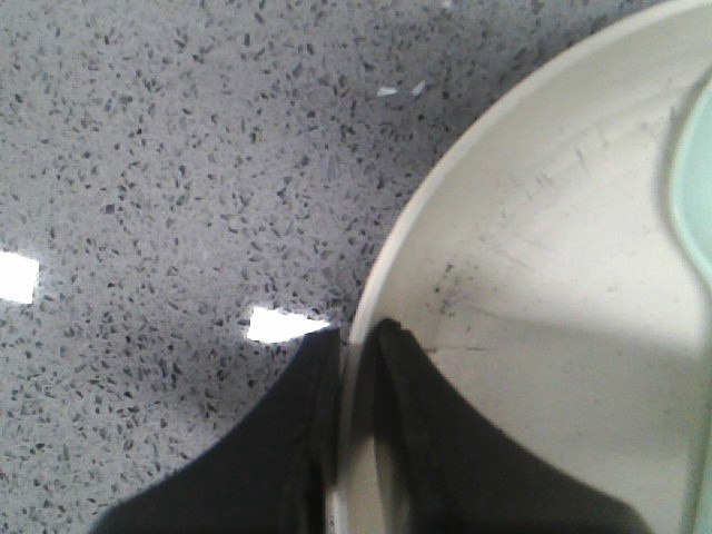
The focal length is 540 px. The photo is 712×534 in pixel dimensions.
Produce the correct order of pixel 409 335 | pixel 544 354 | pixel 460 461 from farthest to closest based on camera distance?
pixel 544 354
pixel 409 335
pixel 460 461

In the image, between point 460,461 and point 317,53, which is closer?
point 460,461

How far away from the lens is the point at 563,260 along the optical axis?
0.447ft

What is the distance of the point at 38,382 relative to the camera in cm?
15.4

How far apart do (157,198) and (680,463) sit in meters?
0.15

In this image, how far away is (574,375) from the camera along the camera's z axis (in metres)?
0.14

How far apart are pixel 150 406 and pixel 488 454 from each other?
107 mm

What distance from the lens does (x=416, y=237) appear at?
0.14m

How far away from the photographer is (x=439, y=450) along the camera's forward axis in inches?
2.87

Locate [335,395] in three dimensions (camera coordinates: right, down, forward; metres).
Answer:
(-0.004, 0.028, 0.100)

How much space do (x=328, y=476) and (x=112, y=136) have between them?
110 mm

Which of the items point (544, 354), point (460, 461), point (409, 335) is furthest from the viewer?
point (544, 354)

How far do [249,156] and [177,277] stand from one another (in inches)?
1.50

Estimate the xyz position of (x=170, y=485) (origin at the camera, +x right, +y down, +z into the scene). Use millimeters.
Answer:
(-22, 28, 64)

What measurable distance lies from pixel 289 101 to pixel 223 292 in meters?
0.05

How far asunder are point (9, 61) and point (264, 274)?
9.5 centimetres

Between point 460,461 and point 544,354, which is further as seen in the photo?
point 544,354

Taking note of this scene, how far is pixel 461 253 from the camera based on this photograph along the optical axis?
5.41 inches

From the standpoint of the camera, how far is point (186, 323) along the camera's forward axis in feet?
0.48

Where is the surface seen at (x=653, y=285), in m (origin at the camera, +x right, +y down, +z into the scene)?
(0.072, 0.010, 0.134)

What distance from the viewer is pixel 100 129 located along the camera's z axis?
0.15 meters

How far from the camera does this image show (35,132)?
15.4cm
